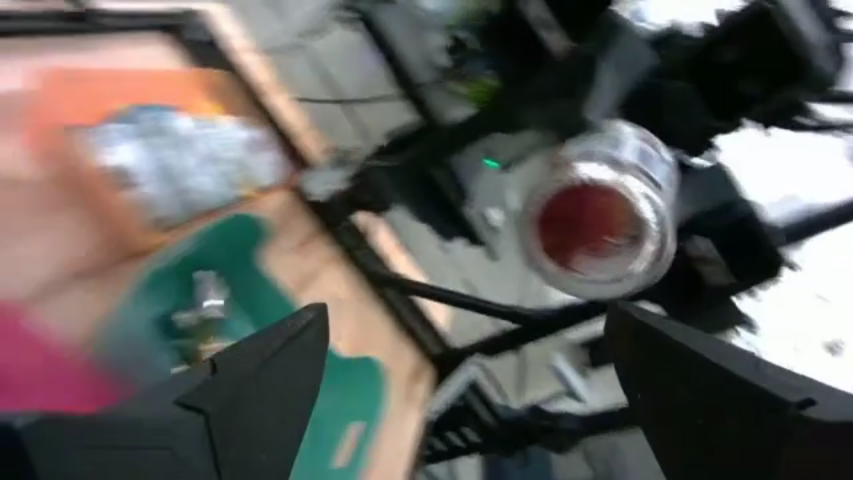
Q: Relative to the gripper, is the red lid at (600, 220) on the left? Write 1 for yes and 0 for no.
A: 0
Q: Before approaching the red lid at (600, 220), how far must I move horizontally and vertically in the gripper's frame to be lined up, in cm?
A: 3.6 centimetres right, 2.2 centimetres up.
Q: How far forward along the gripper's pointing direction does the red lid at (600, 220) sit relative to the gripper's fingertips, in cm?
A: 1.5 centimetres.
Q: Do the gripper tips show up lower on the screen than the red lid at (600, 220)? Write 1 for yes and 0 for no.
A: 1.
